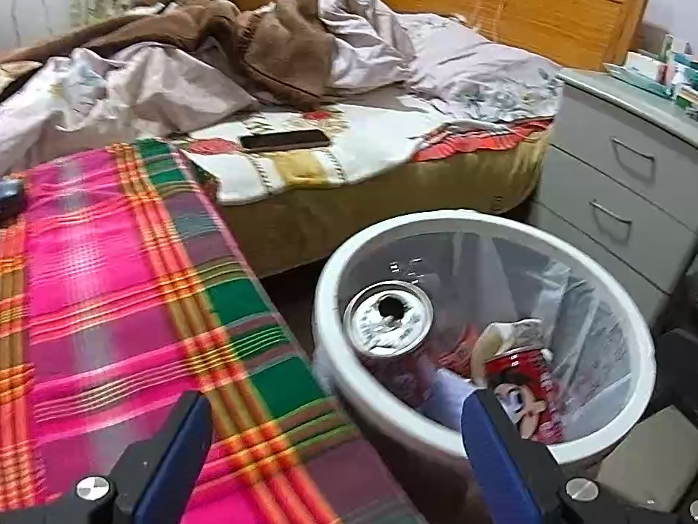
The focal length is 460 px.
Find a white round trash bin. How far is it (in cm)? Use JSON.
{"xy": [504, 271], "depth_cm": 38.5}
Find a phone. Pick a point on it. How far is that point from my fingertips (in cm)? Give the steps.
Where the fingertips would meet: at (334, 398), depth ~ 13.1 cm
Phone: at (306, 137), depth ~ 78.9 cm
Ahead = object depth - fingertip depth = 78.9 - 13.1 = 65.8 cm
Right of the fingertips ~ -5.1 cm
Down from the fingertips ~ -28.9 cm
Straight-line distance = sqrt(ahead**2 + right**2 + down**2) = sqrt(65.8**2 + (-5.1)**2 + (-28.9)**2) = 72.0 cm
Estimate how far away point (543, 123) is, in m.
0.907
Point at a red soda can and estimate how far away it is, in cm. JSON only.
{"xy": [520, 378], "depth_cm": 29.2}
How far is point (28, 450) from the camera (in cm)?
18.6
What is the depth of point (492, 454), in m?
0.089
